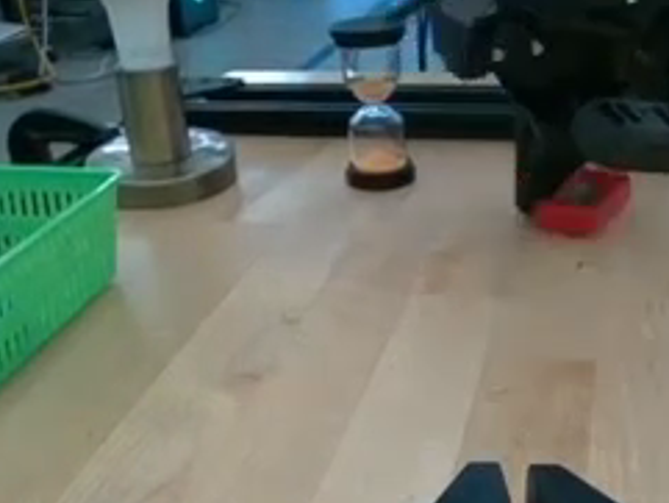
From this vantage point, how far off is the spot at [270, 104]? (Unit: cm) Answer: 71.5 centimeters
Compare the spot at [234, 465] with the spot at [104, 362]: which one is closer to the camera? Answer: The spot at [234, 465]
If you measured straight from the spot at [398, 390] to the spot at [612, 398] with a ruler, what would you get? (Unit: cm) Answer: 8.7 centimeters
